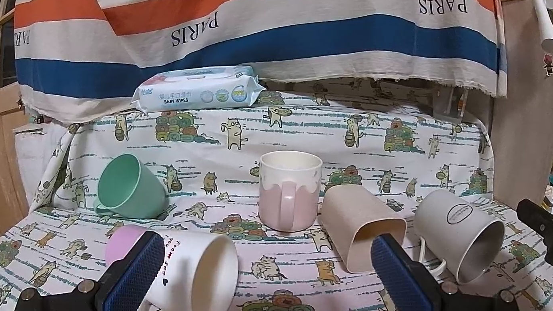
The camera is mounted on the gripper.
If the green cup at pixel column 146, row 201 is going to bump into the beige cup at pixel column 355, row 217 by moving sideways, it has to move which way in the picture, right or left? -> right
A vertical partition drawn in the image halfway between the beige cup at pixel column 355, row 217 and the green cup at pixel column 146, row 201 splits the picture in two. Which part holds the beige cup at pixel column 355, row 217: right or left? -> right
